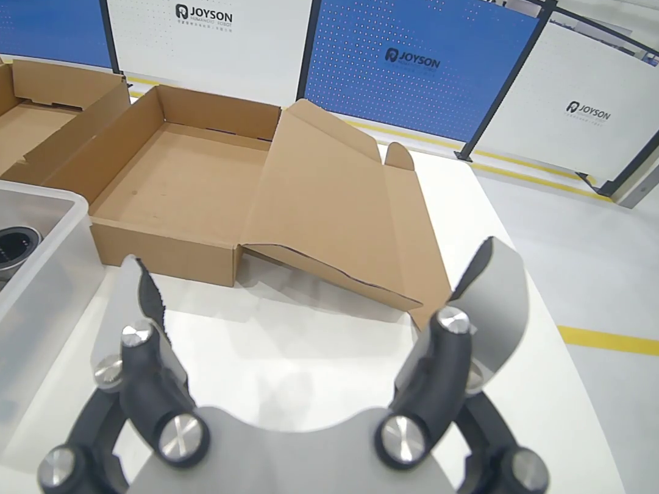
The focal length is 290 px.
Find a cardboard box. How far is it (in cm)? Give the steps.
Pixel: (191, 179)
Edge pixels: (73, 155), (431, 227)
Apparent span = √((431 − 73)² + (227 − 155)²) = 365 px
True span ≈ 48.2 cm
Distance = focal length × true span / apparent span = 290 × 48.2 / 365 = 38.3 cm
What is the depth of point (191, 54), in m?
2.168
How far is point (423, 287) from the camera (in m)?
0.354
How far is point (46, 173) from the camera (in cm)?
34.6
